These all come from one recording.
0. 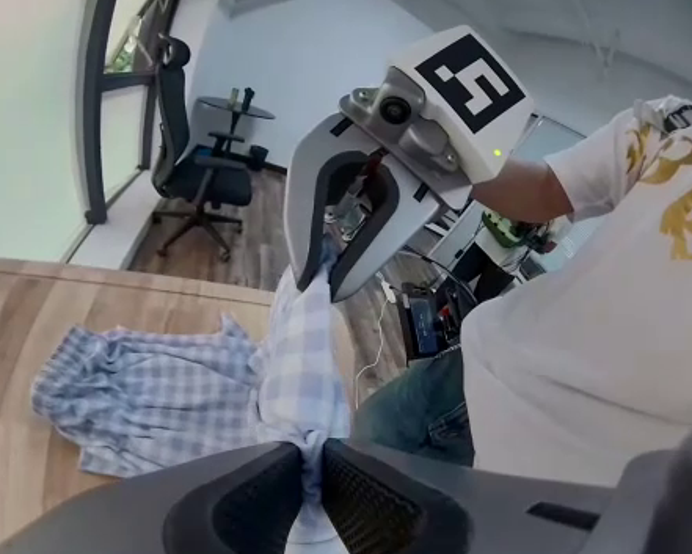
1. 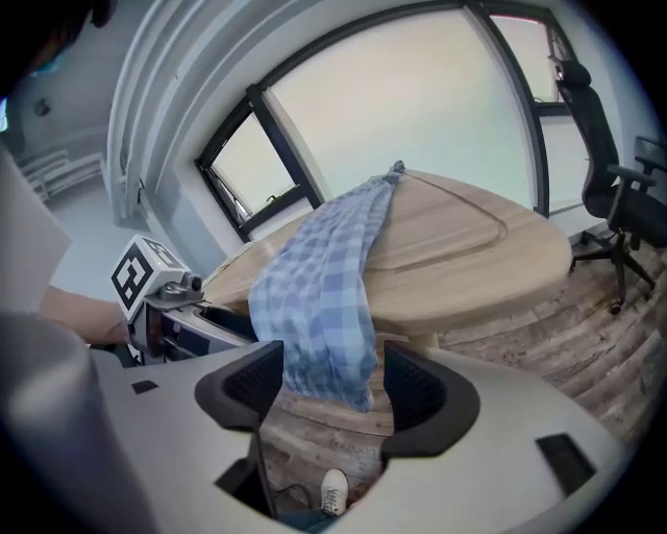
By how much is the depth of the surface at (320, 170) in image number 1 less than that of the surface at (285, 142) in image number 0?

1697 millimetres

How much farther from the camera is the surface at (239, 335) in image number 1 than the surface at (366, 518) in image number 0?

79 millimetres

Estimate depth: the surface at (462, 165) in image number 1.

Around 755 millimetres

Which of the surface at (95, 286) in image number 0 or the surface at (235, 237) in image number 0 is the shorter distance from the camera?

The surface at (95, 286) in image number 0

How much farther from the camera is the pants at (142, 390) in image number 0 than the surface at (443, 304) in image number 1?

116 millimetres

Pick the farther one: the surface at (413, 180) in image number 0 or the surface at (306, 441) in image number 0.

The surface at (413, 180) in image number 0

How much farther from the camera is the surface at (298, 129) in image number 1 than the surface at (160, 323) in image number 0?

653 millimetres

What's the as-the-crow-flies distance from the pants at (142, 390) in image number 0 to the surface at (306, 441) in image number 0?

Around 225 millimetres

